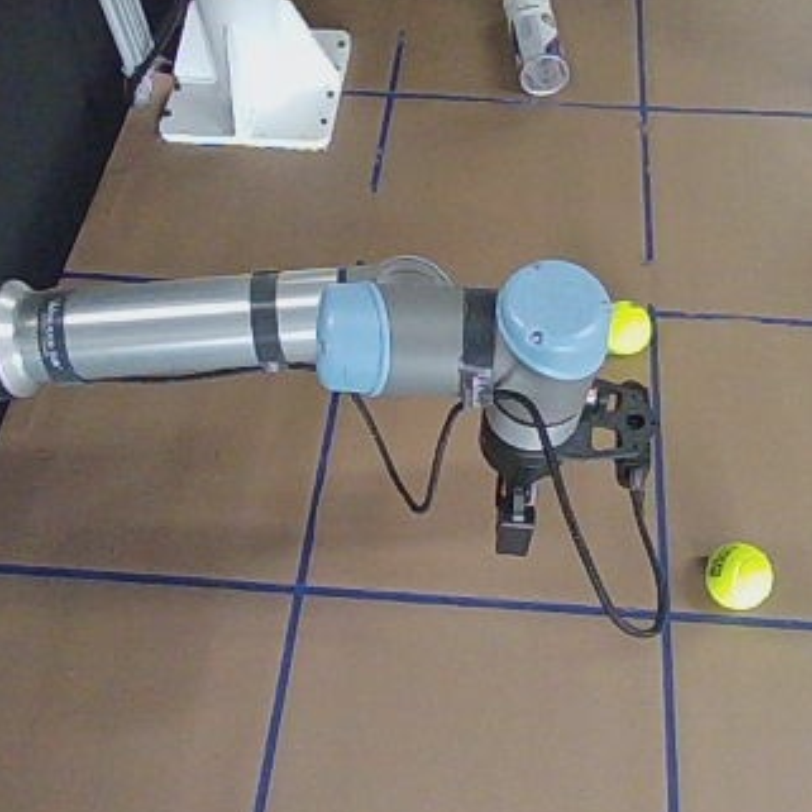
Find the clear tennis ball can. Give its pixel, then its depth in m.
(545, 67), 1.496 m
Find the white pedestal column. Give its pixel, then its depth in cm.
(246, 72), 136.9 cm
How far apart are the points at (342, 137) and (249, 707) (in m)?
0.827
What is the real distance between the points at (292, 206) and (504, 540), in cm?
73.0
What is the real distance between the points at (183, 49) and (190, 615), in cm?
87.2
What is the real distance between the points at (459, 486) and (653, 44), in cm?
86.5
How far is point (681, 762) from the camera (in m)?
0.922
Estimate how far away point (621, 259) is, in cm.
128.6
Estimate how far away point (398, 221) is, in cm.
132.9
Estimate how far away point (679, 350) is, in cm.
120.2
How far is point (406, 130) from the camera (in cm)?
143.2
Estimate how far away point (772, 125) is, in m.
1.442
